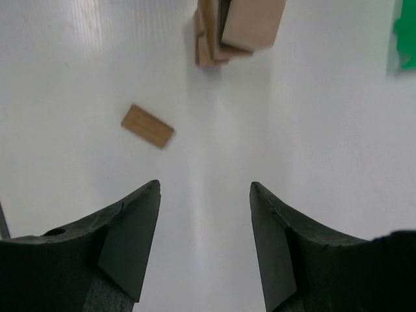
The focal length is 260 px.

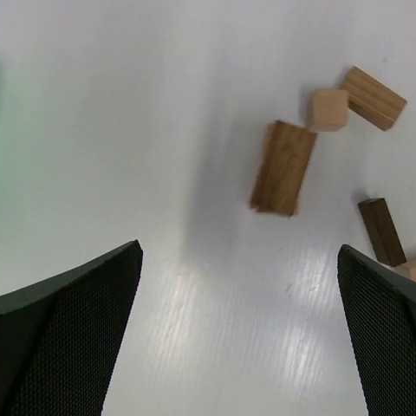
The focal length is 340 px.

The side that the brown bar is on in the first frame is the left.
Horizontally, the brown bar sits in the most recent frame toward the right.
